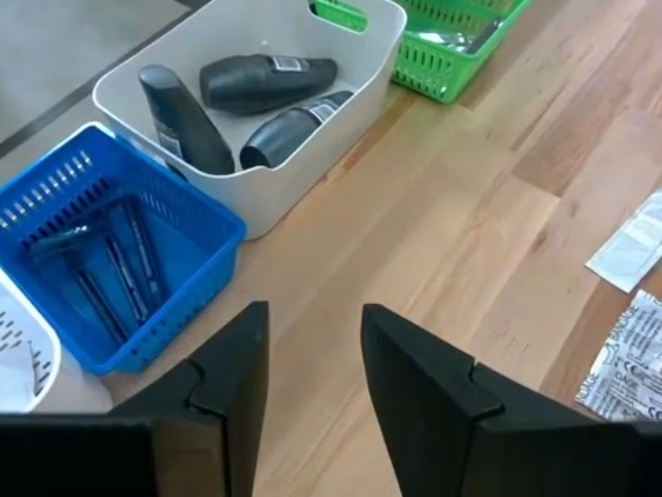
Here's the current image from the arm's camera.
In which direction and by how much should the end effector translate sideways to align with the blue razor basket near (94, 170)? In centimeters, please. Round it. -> My estimate is 14 cm left.
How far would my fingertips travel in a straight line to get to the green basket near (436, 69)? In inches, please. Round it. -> Something like 12 in.
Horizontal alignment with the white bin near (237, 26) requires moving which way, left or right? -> Looks like left.
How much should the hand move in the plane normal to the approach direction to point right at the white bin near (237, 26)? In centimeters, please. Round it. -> You'd move 4 cm left and 10 cm up.
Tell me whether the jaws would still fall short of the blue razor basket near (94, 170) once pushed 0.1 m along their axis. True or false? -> True.
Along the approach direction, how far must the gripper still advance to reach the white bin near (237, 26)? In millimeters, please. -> The white bin near (237, 26) is 307 mm ahead.
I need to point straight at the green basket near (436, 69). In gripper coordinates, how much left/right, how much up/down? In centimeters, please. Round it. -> Go 11 cm right and 7 cm up.
